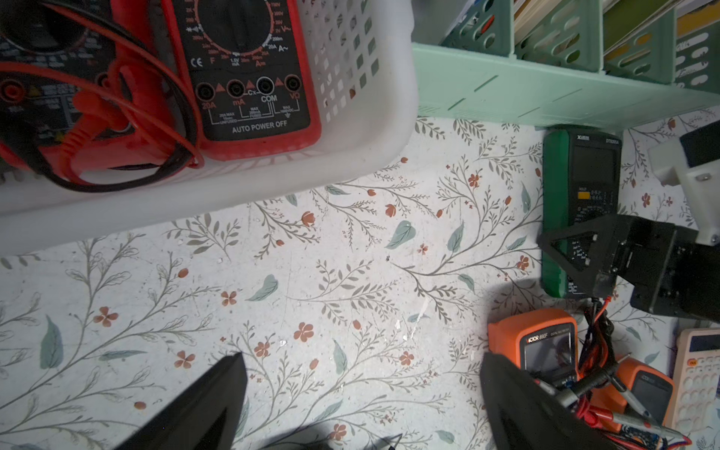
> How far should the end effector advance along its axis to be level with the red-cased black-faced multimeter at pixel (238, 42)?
136 mm
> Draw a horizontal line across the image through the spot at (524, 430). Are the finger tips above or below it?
above
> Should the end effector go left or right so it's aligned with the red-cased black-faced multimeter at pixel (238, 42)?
left
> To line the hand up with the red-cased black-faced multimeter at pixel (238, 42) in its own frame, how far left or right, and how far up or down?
79 mm left; 113 mm up
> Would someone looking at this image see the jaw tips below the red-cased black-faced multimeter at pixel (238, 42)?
yes
